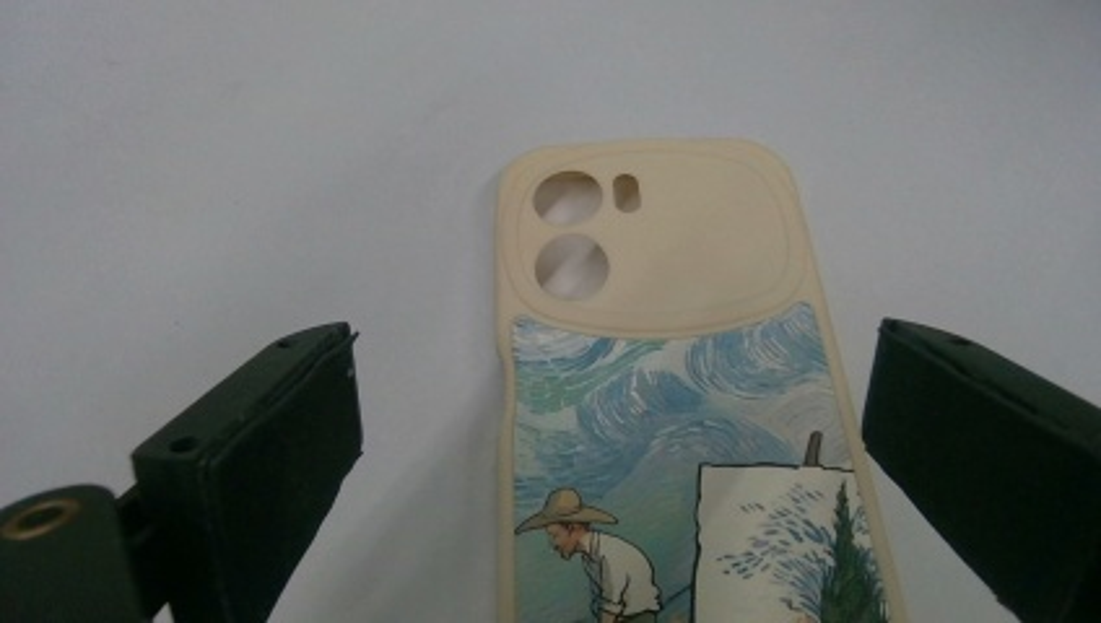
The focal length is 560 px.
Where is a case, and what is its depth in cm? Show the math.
Location: (663, 351)
Edges: (508, 383), (845, 380)
Size in pixels = √((845 − 508)² + (383 − 380)²) = 337 px
Real size ≈ 7.7 cm
Depth = focal length × real size / size in pixels = 560 × 7.7 / 337 = 12.8 cm
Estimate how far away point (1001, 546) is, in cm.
6.8
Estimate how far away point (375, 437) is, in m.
0.137
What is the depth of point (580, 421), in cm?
12.4
